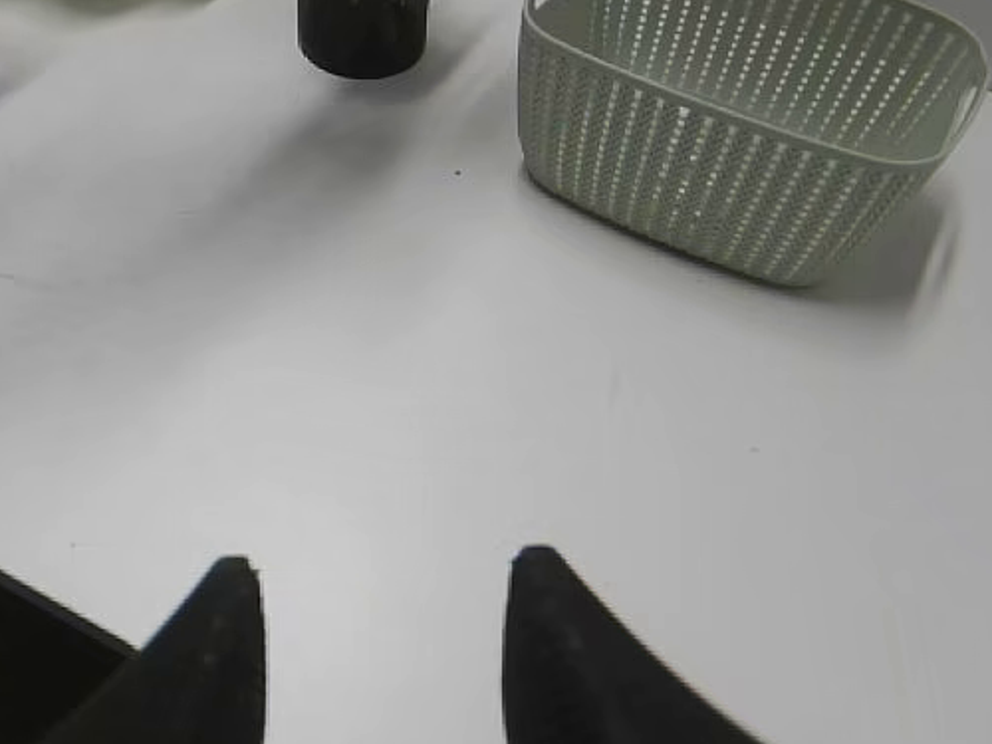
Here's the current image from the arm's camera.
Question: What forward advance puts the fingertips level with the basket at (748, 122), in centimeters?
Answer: Still 32.8 centimeters.

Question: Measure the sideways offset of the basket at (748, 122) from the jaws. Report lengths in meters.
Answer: It comes to 0.159 meters to the right.

